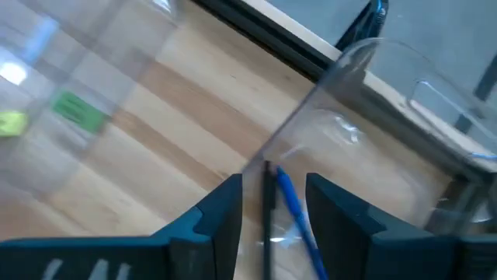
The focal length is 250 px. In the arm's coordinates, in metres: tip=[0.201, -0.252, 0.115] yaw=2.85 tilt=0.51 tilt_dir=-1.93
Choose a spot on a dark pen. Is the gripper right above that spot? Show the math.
Dark pen: pixel (267, 210)
Going straight down, the gripper lands at: (259, 180)
Gap right in the picture ≈ 0.007 m
Gap up in the picture ≈ -0.026 m
Picture right, in the arm's axes = (cos(yaw), sin(yaw)) = (cos(2.85), sin(2.85)) = (-0.958, 0.287)
Picture up, in the arm's axes = (-sin(yaw), cos(yaw)) = (-0.287, -0.958)
Move = gap right × picture right + gap up × picture up = 0.007 × (-0.958, 0.287) + (-0.026) × (-0.287, -0.958) = (0.001, 0.027) m
Target = tip + move = (0.201, -0.252) + (0.001, 0.027) = (0.202, -0.225) m
Length of the move = √(0.001² + 0.027²) = 0.027 m
Lined up (within 0.02 m)? 0.027 ≥ 0.02, so no
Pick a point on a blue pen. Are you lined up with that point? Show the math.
Blue pen: pixel (299, 222)
Going straight down, the gripper lands at: (259, 180)
Gap right in the picture ≈ 0.035 m
Gap up in the picture ≈ -0.037 m
Picture right, in the arm's axes = (cos(yaw), sin(yaw)) = (cos(2.85), sin(2.85)) = (-0.958, 0.287)
Picture up, in the arm's axes = (-sin(yaw), cos(yaw)) = (-0.287, -0.958)
Move = gap right × picture right + gap up × picture up = 0.035 × (-0.958, 0.287) + (-0.037) × (-0.287, -0.958) = (-0.023, 0.045) m
Target = tip + move = (0.201, -0.252) + (-0.023, 0.045) = (0.178, -0.207) m
Length of the move = √((-0.023)² + 0.045²) = 0.051 m
Lined up (within 0.02 m)? 0.051 ≥ 0.02, so no
